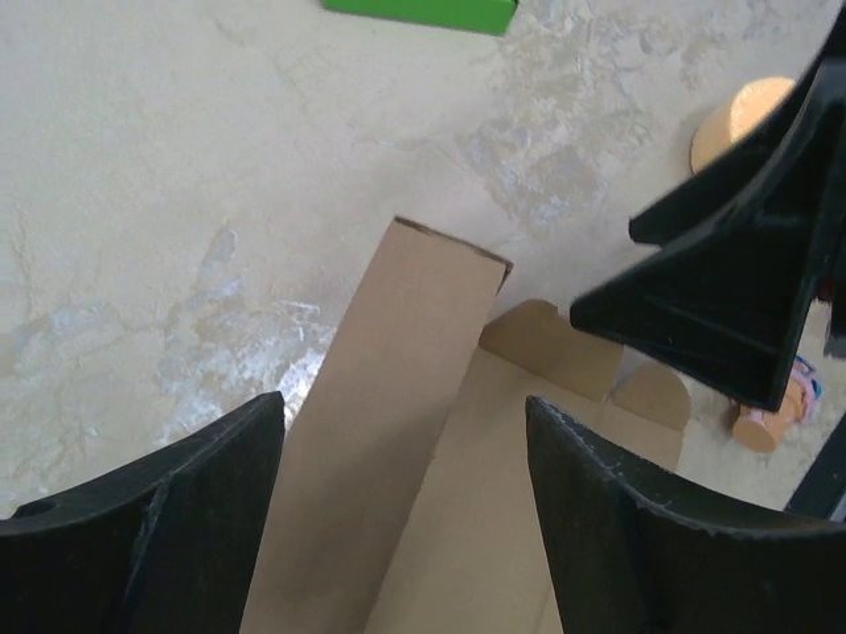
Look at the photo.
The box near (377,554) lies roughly 5.1 centimeters from the fingertips.
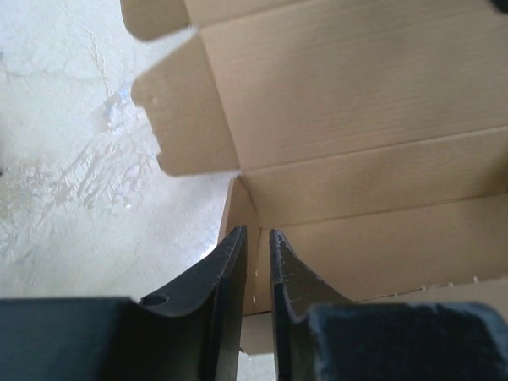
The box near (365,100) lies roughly 10.1 centimeters from the fingertips.
